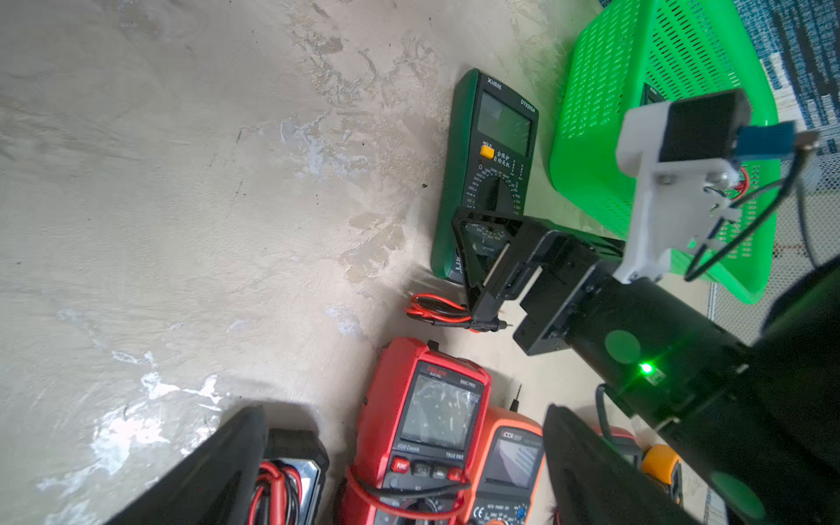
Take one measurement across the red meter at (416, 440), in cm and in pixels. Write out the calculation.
Actual size ≈ 8.6 cm
Endpoints: (357, 427), (474, 453)
Size in the image = √((474 − 357)² + (453 − 427)²) = 120 px
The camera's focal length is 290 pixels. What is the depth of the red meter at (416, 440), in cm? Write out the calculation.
Depth = focal length × actual size ÷ size in the image = 290 × 8.6 ÷ 120 = 20.8 cm
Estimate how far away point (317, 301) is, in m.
0.20
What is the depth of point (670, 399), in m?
0.14
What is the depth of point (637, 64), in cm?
22.9
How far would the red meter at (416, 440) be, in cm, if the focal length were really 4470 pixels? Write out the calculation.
Depth = focal length × actual size ÷ size in the image = 4470 × 8.6 ÷ 120 = 320.4 cm
